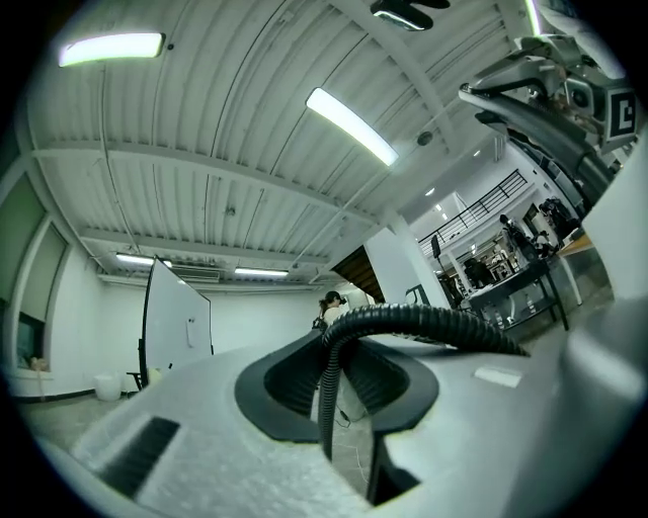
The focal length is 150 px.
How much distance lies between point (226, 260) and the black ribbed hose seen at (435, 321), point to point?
3.69m.
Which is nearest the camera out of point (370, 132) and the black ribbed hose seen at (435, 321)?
The black ribbed hose seen at (435, 321).
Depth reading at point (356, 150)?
1.70m.
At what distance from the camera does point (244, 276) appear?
3.77m.
